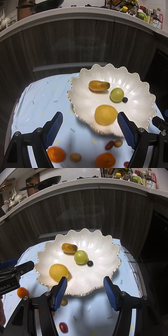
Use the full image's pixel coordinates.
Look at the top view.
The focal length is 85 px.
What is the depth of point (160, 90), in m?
0.501
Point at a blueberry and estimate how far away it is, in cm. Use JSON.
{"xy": [125, 100], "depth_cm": 27.7}
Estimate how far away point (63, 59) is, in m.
0.526
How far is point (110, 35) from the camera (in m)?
0.441
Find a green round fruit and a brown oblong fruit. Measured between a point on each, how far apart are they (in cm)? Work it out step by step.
Green round fruit: pixel (116, 94), depth ≈ 26.0 cm
Brown oblong fruit: pixel (99, 85), depth ≈ 28.2 cm
Gap across the image ≈ 6.3 cm
Depth gap = 28.2 − 26.0 = 2.2 cm
Straight-line distance = √(gap across the image² + depth gap²) = √(6.3² + 2.2²) = 6.7 cm
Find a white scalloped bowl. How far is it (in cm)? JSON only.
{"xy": [139, 107], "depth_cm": 25.6}
